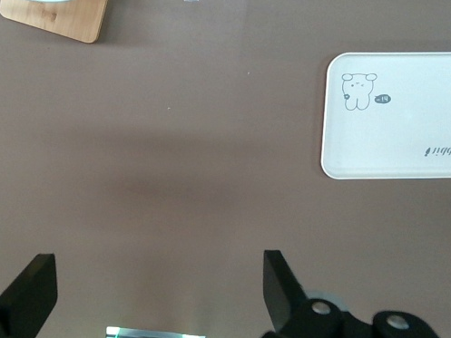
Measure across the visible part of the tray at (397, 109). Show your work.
Physical size ~ 21.7 cm
Edge pixels: (396, 53), (396, 178)
Size in pixels = 178 - 53 = 125 px
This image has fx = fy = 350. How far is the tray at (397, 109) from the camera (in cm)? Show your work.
Depth = focal length * physical size / size in pixels = 350 * 21.7 / 125 = 60.8 cm
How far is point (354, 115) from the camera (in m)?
0.600
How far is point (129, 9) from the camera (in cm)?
56.7
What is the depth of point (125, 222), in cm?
63.5
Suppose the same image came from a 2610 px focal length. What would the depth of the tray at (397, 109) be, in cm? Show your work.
Depth = focal length * physical size / size in pixels = 2610 * 21.7 / 125 = 453.1 cm
